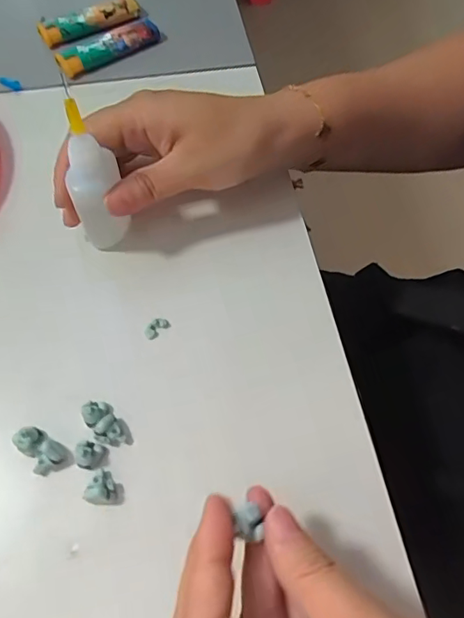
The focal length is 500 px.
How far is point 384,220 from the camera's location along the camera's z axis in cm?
52.6

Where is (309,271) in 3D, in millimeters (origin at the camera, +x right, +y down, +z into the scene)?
(42, -21, 273)

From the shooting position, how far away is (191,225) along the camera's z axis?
11.57 inches

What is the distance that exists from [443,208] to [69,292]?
40.0cm

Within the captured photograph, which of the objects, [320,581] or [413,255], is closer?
[320,581]

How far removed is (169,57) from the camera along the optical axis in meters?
0.399

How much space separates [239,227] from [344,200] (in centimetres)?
24.3

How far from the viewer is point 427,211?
1.700 ft

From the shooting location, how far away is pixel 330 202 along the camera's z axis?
1.648 feet

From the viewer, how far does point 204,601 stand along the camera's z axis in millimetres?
147

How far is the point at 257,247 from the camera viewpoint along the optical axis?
286 mm

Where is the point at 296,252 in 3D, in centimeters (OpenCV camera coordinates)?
(3.6, -3.2, 28.0)

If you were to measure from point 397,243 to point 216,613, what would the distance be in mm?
462

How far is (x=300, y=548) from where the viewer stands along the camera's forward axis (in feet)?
0.538

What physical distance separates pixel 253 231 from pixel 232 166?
46 mm

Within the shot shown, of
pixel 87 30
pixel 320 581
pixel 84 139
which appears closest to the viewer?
pixel 320 581

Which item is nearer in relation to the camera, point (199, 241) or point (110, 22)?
point (199, 241)

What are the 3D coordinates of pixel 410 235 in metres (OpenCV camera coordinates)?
(0.190, -0.079, 0.535)

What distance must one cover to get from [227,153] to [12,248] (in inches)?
5.38

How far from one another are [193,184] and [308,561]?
0.181 m

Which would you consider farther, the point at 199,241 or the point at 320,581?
the point at 199,241

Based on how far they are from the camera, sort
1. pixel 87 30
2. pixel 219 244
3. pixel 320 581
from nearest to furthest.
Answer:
pixel 320 581 < pixel 219 244 < pixel 87 30

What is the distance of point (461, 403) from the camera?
343 millimetres
